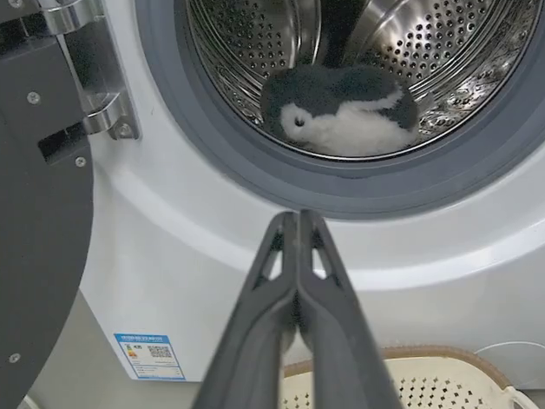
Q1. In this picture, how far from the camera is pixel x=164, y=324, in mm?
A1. 514 mm from the camera.

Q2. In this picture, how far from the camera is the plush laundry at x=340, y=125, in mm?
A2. 535 mm from the camera.

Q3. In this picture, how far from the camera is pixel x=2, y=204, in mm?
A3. 284 mm from the camera.

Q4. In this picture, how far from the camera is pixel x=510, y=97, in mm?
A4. 348 mm from the camera.

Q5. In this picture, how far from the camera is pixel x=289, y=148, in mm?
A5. 468 mm from the camera.

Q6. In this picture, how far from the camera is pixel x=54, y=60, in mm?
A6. 284 mm from the camera.

